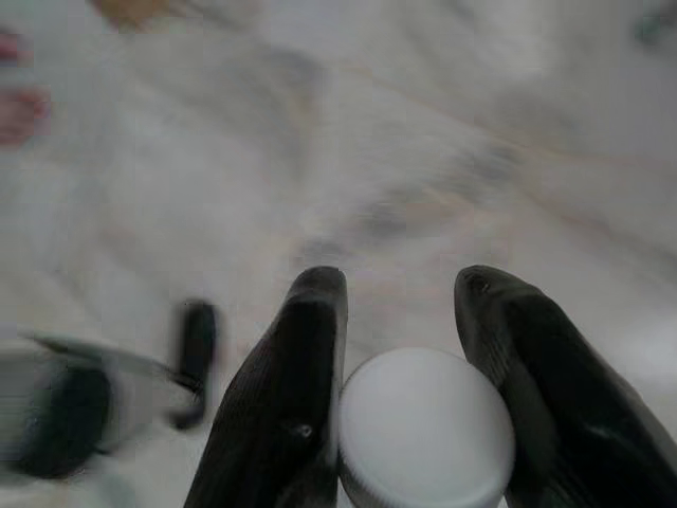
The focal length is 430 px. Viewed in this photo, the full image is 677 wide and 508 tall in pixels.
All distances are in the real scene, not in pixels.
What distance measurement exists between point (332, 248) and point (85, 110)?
1.741ft

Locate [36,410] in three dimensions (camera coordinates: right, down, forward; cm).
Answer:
(-18.9, 10.2, 26.6)

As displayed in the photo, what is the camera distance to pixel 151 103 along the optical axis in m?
0.76

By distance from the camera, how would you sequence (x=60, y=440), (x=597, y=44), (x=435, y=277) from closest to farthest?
1. (x=60, y=440)
2. (x=435, y=277)
3. (x=597, y=44)

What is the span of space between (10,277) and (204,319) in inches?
19.34

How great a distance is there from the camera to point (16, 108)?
0.77 metres

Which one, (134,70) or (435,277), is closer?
(435,277)

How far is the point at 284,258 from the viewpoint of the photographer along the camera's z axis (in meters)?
0.66

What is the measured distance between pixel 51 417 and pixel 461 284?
0.29 meters

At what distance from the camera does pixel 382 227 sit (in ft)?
2.10

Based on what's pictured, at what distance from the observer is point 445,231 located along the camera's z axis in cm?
63.3

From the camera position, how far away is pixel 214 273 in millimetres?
676

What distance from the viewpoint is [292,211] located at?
66.1cm

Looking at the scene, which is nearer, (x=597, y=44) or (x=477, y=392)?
(x=477, y=392)

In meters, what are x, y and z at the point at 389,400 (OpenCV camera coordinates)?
(0.008, 0.023, 0.066)

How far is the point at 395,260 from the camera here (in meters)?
0.64

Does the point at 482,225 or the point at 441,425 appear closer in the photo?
the point at 441,425

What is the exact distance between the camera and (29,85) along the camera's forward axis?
2.582 ft

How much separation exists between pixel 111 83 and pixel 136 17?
0.13 metres

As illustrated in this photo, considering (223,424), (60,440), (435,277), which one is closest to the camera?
(223,424)

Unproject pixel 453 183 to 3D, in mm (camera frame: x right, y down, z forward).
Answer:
(171, -95, 641)
